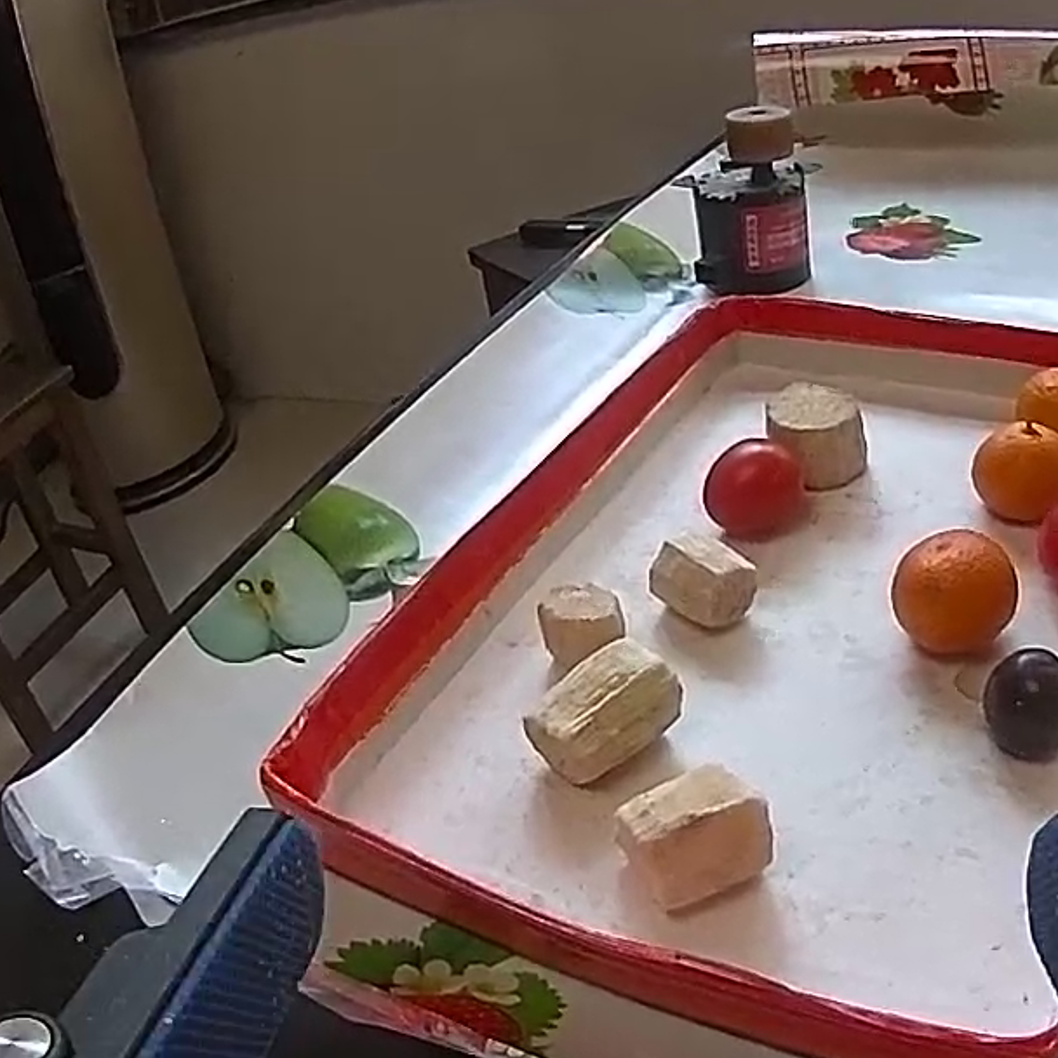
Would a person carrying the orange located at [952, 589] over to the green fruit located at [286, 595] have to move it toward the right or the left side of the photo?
left
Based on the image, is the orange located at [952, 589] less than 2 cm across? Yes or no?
no
